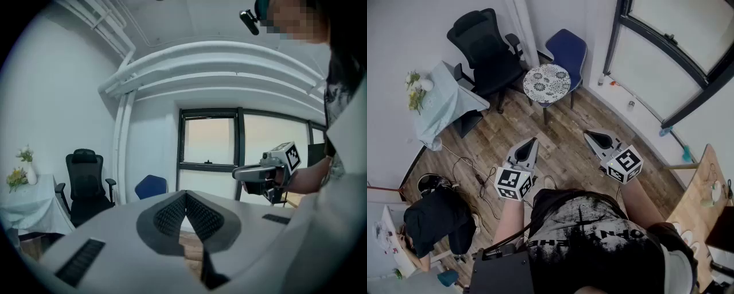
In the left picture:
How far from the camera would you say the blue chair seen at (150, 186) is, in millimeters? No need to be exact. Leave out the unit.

869

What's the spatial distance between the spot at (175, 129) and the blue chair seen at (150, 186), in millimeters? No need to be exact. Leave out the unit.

803

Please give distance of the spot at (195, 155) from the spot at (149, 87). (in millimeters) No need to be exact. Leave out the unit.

1271

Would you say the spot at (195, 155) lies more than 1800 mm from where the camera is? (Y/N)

N

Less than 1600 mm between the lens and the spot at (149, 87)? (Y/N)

Y

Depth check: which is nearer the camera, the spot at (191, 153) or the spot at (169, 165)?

spot at (169, 165)

